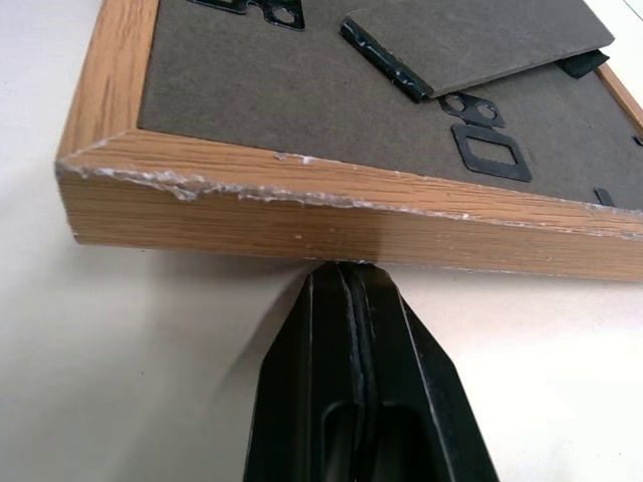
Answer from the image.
Compute the depth of pixel (548, 167) in camera coordinates. In millimeters, please. Roughly is fine.
123 mm
Tell me the distance from the viewpoint to pixel (219, 218). In millimeters, please. Roughly is fine.
68 mm
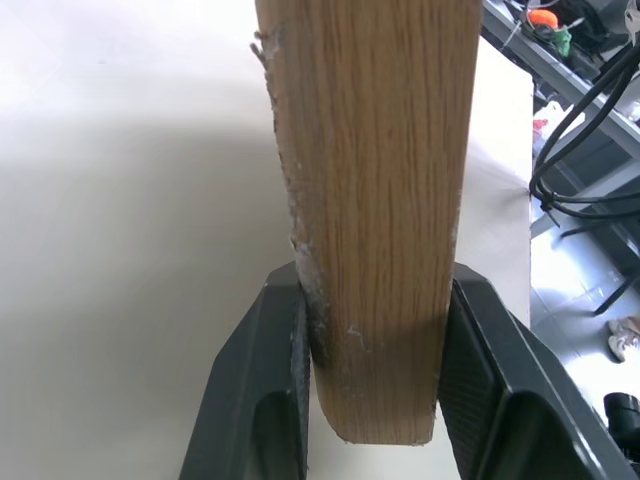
Compute the depth of pixel (356, 282) in camera coordinates. In millimeters, please. Roughly is fine.
67 mm
Tell me the distance from the viewpoint to pixel (508, 331). In millimeters, please. Roughly is fine.
62 mm
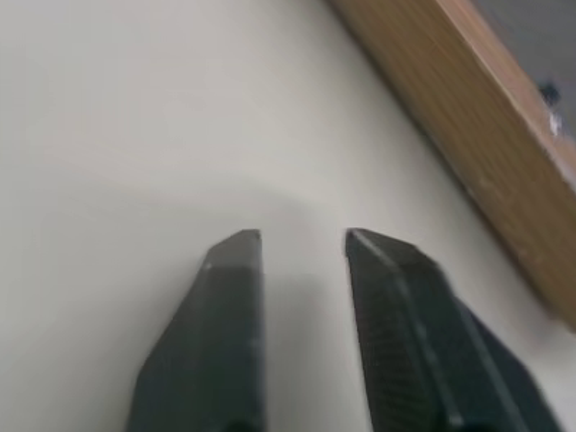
Compute the depth of pixel (255, 255) in camera coordinates. In millimeters, please. Roughly is fine.
78 mm
Tell me the distance from the viewpoint to pixel (416, 77). In millimeters, please. Roughly is fine.
126 mm
